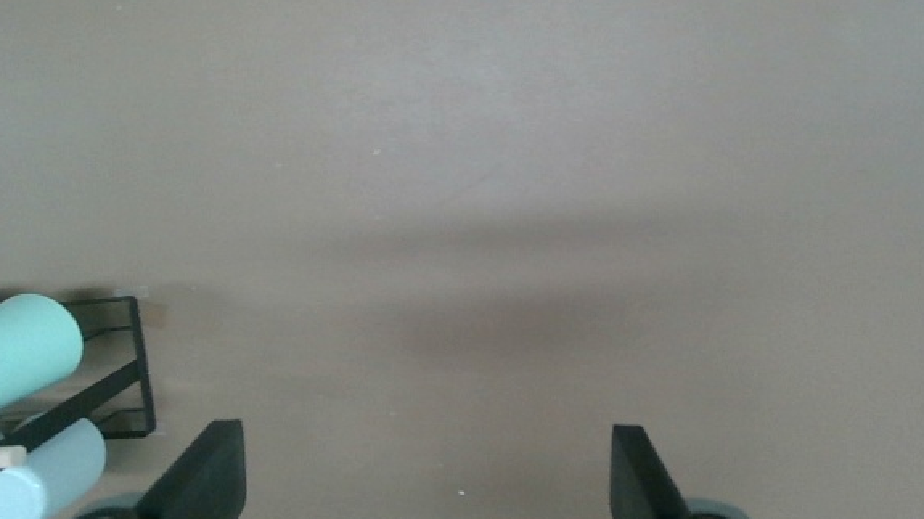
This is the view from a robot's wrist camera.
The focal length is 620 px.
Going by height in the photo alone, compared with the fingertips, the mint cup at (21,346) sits higher.
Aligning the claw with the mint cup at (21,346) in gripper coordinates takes 31.0 centimetres left and 6.8 centimetres down.
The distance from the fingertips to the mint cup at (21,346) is 41.9 centimetres.
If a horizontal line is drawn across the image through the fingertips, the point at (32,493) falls below it.
